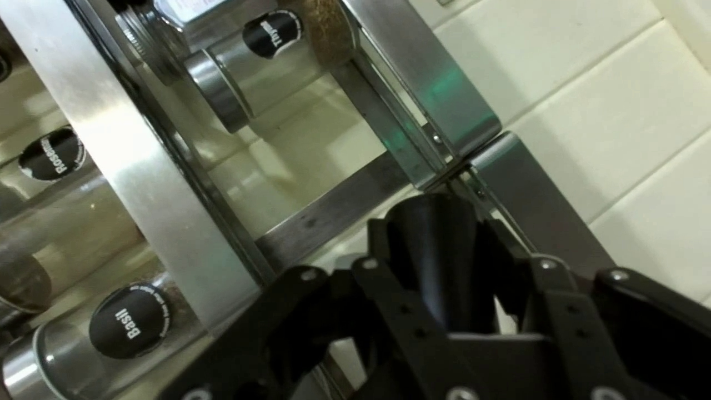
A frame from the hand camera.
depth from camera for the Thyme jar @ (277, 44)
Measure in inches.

I'd estimate 8.1 inches.

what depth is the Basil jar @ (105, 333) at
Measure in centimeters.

Approximately 16.1 centimeters.

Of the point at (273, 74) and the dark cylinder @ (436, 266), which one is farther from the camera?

the point at (273, 74)

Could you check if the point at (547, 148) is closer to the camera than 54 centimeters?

Yes.

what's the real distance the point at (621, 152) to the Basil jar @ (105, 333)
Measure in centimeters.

Estimated: 30.9 centimeters.

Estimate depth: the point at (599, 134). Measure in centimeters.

The depth is 27.3 centimeters.

